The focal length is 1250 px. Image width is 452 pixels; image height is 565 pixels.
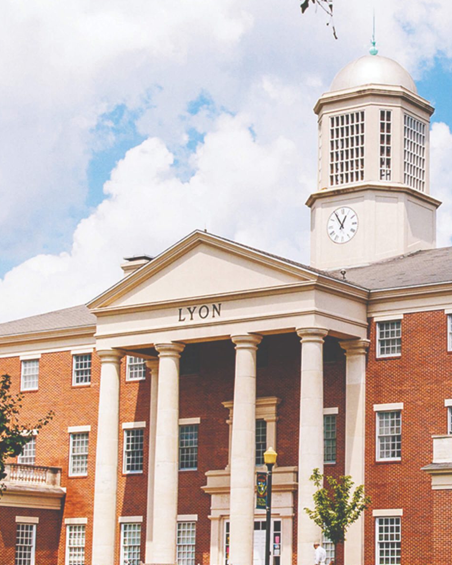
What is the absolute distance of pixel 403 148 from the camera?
64.3 m

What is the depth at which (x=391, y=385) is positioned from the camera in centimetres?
5152

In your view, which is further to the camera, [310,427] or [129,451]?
[129,451]

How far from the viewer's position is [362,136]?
212 ft

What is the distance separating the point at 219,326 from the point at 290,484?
7406 millimetres

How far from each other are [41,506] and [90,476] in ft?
8.91

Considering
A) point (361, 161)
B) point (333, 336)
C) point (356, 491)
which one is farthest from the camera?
point (361, 161)

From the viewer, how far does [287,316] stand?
50961 millimetres

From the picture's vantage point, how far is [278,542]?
53.2 m

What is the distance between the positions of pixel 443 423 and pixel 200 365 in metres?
12.9

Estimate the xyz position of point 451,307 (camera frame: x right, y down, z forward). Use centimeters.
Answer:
(914, 101, 5060)

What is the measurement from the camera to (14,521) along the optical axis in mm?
57279

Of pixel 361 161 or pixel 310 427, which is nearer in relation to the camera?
pixel 310 427

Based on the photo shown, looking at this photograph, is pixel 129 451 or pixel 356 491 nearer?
pixel 356 491

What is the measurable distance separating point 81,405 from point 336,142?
743 inches

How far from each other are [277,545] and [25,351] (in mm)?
18084

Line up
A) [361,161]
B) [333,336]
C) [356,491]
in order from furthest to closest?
[361,161] > [333,336] > [356,491]

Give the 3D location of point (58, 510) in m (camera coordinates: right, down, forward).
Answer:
(-8.05, 10.96, 60.01)

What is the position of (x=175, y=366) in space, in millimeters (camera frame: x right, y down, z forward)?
(-2174, 3638, 54333)

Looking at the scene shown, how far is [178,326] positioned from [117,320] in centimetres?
363

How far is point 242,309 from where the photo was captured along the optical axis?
52390 millimetres

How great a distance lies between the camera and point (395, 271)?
55925 mm

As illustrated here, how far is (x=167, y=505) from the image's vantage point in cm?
5278
